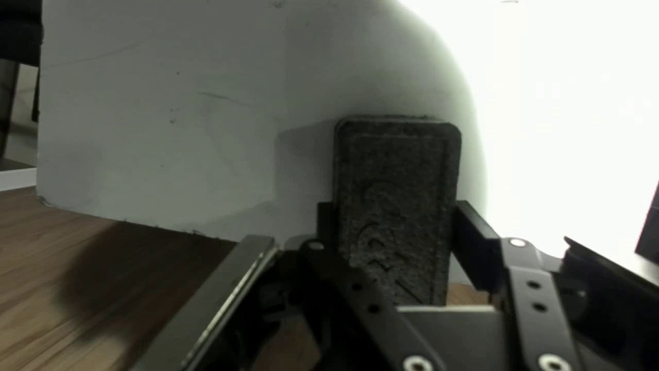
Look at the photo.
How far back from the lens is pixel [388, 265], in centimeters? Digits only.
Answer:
15.4
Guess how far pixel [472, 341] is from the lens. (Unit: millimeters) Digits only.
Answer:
86
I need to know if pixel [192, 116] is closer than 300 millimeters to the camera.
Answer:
Yes.
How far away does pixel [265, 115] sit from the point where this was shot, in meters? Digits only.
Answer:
0.187
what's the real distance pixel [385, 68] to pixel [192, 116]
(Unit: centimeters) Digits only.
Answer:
9.9
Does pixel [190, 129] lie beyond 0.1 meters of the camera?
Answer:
Yes.
